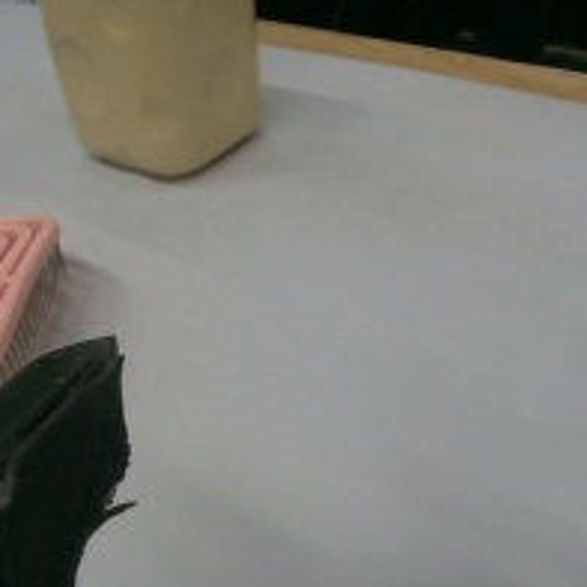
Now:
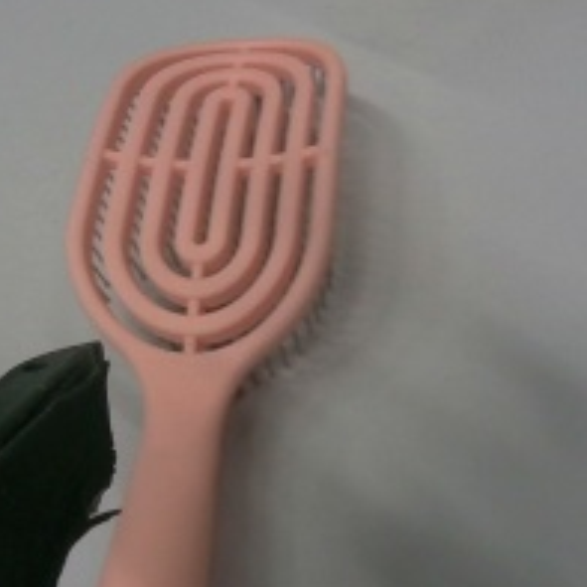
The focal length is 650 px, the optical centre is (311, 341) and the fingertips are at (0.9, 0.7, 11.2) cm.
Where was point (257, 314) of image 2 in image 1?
out of view
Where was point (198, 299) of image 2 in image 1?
out of view
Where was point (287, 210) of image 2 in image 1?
out of view
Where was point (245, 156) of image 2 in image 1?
out of view
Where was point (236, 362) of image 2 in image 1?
out of view
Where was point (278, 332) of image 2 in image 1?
out of view
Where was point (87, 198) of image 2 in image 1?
out of view
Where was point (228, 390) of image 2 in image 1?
out of view
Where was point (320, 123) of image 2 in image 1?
[22, 259]
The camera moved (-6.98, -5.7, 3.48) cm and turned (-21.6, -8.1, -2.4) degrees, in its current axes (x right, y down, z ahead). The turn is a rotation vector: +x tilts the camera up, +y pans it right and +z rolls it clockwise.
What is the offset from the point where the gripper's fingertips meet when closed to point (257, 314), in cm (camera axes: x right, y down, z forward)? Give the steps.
In image 1: out of view, so can't triangulate
Estimated depth ≈ 16.4 cm
Right of the camera = (x - centre x) · depth / focal length = (257 - 311) · 16.4 / 650 = -1.4 cm
Down from the camera = (y - centre y) · depth / focal length = (314 - 341) · 16.4 / 650 = -0.7 cm
From the fingertips = (right, down, depth) - fingertips = (-1.4, -0.7, 16.4) - (0.9, 0.7, 11.2) = (-2.3, -1.4, 5.2) cm
If I closed now, would that point be between the fingertips? no
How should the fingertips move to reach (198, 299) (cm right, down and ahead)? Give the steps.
In image 1: out of view, so can't triangulate
Estimated depth ≈ 16.8 cm
Right of the camera = (x - centre x) · depth / focal length = (198 - 311) · 16.8 / 650 = -2.9 cm
Down from the camera = (y - centre y) · depth / focal length = (299 - 341) · 16.8 / 650 = -1.1 cm
From the fingertips = (right, down, depth) - fingertips = (-2.9, -1.1, 16.8) - (0.9, 0.7, 11.2) = (-3.8, -1.8, 5.6) cm
If I closed now, would that point be between the fingertips? no
